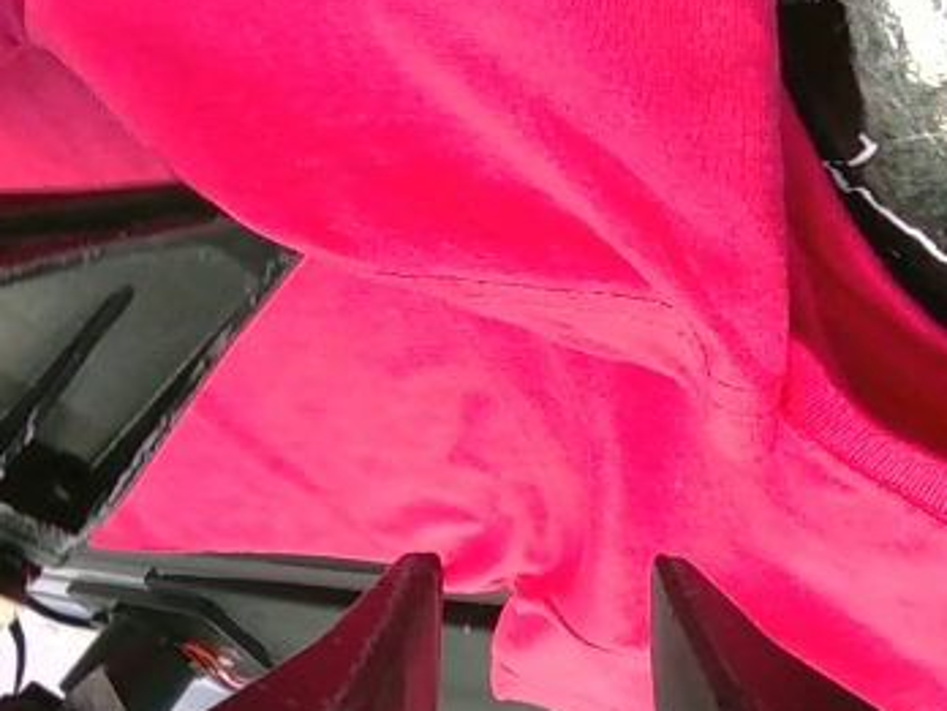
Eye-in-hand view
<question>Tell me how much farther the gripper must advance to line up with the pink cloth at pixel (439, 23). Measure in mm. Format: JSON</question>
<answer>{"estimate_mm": 84}</answer>
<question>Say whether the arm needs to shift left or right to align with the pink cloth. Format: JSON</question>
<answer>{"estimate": "left"}</answer>
